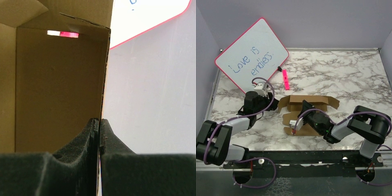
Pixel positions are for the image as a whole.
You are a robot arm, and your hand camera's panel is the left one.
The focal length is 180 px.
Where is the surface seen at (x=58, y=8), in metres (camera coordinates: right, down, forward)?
(-0.033, -0.075, 0.151)

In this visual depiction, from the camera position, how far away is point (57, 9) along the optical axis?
15.1cm

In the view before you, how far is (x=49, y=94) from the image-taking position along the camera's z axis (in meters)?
0.184

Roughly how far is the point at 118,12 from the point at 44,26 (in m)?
0.309

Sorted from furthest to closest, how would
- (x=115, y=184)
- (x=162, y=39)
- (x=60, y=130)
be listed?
(x=162, y=39) → (x=60, y=130) → (x=115, y=184)

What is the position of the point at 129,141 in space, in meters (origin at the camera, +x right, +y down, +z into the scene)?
(0.120, 0.163, 0.659)

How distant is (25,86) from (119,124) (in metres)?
0.511

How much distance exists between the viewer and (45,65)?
0.178 meters

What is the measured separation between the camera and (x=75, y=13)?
0.150m

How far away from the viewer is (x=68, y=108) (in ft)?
0.606

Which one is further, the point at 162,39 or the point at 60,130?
the point at 162,39

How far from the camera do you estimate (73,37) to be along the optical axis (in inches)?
6.65

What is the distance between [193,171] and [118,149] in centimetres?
5.3

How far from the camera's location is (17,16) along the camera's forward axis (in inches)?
5.99

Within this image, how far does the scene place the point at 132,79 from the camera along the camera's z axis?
0.618 meters

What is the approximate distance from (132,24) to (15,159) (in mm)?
508

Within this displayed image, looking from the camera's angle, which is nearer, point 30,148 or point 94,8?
point 94,8
